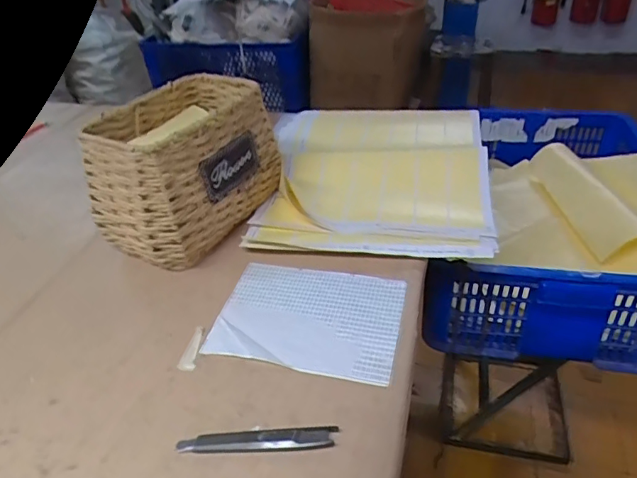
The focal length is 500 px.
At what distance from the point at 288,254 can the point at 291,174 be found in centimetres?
19.1

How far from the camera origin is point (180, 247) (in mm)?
609

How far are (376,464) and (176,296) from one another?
0.988 feet

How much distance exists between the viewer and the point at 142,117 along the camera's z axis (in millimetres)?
669

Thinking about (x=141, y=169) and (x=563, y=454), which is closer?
(x=141, y=169)

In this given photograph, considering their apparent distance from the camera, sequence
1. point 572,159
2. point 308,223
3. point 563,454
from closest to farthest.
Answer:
point 308,223 → point 572,159 → point 563,454

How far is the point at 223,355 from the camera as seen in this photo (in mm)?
521

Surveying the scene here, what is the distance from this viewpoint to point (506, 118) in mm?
1189

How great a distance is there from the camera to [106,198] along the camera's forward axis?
602 mm

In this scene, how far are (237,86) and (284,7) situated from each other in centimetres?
143.0

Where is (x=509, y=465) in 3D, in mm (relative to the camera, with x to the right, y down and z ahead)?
(446, 529, 1173)

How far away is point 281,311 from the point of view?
575 mm

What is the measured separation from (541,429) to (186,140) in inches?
43.92

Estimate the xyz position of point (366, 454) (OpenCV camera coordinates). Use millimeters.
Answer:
(42, 188, 437)

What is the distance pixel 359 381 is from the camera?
0.492m

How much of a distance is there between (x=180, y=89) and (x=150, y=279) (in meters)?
0.275

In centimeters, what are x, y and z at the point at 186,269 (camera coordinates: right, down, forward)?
(-16.8, 3.9, 64.1)

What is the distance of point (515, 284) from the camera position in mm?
723

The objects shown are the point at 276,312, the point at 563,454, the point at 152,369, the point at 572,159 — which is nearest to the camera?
the point at 152,369

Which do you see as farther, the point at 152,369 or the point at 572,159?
the point at 572,159

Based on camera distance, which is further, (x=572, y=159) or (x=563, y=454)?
(x=563, y=454)

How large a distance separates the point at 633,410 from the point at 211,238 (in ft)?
4.166

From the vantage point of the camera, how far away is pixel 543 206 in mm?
1076
